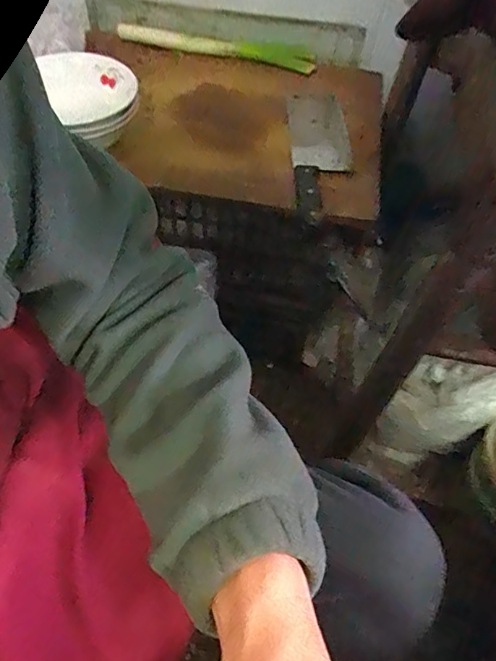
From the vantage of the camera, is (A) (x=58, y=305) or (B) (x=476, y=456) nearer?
(A) (x=58, y=305)

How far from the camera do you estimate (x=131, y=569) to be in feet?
1.355

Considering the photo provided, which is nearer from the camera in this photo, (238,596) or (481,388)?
(238,596)

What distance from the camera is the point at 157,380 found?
30.4cm

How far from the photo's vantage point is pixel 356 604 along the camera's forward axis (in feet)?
1.131

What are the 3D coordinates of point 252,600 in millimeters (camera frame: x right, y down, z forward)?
(2, 115, 211)

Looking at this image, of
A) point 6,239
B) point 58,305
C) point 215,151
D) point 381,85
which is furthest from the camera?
point 381,85

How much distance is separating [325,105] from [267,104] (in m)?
0.085

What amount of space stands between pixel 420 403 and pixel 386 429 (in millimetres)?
81

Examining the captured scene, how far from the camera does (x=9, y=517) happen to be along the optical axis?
1.252ft

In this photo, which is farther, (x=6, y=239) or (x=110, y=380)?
(x=110, y=380)

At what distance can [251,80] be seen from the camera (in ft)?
2.490

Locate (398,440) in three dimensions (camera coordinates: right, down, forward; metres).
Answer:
(0.280, 0.205, 0.921)

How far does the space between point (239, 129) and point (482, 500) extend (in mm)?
712

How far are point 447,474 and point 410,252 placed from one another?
0.406 m

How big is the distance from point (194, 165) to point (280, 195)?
0.134 metres

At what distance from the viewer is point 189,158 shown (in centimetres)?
67.0

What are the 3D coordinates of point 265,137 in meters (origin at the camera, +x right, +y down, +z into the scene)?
(0.024, -0.262, 0.675)

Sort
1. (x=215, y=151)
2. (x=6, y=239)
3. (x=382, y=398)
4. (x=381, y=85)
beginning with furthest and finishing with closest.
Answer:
(x=382, y=398) > (x=381, y=85) > (x=215, y=151) > (x=6, y=239)

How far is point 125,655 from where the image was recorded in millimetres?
376

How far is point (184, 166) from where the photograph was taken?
671 mm

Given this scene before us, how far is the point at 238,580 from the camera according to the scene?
0.716 ft
